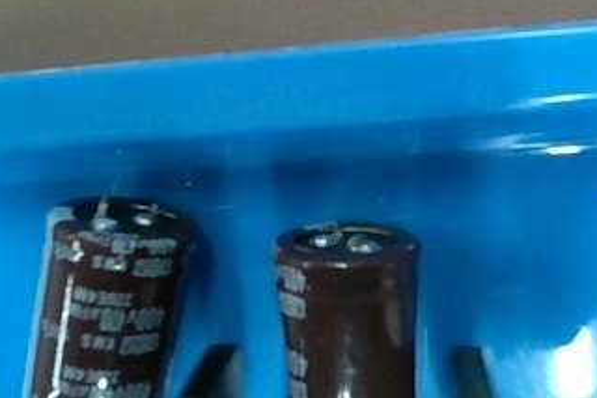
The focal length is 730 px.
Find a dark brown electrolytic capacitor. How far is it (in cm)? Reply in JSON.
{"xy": [346, 391], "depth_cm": 12.7}
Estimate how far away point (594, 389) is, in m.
0.159
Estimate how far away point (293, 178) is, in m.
0.158
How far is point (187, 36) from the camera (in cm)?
16.0
